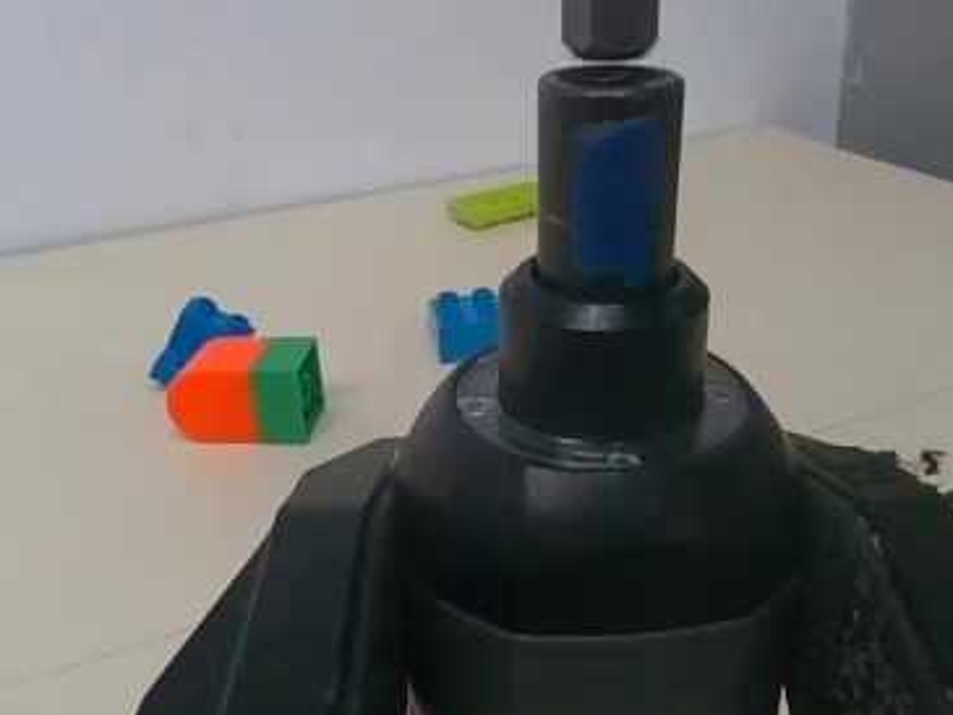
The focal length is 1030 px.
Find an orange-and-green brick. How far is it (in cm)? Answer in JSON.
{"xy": [241, 390], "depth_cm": 36.9}
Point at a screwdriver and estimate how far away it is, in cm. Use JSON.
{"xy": [596, 525], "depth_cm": 7.3}
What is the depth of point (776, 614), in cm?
7.9
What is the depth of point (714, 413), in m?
0.080
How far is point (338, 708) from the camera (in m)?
0.062
